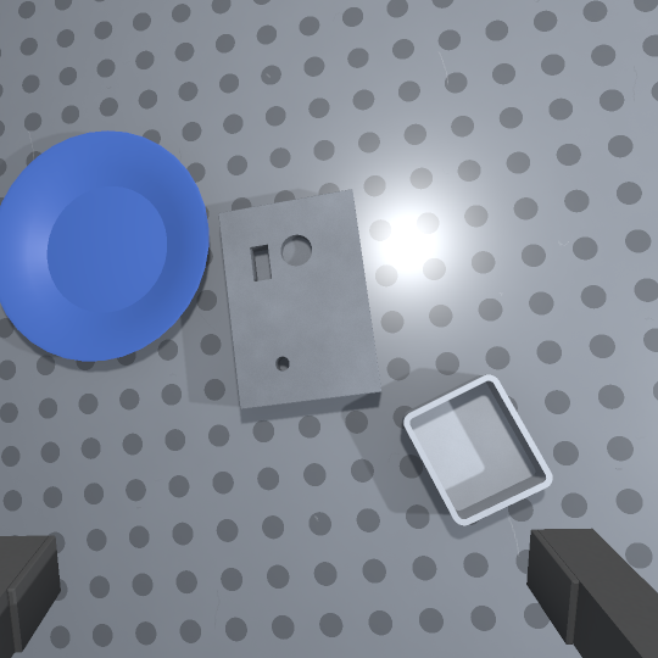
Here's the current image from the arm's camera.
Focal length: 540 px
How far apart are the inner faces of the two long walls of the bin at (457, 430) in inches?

2.5 inches

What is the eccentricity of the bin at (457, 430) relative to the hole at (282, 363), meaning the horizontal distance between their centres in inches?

5.7 inches

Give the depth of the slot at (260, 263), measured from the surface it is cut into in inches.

0.6 inches

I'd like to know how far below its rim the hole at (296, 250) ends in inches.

0.3 inches

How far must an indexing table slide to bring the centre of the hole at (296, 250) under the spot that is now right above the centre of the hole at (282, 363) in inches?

3.3 inches

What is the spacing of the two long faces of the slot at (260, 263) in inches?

0.5 inches

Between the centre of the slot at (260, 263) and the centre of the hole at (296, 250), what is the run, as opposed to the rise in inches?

1.1 inches

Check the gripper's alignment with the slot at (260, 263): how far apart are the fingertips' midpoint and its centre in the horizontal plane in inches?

5.5 inches

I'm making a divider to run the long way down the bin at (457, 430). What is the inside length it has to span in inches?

2.9 inches

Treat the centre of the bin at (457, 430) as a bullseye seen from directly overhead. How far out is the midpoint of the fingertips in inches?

3.1 inches

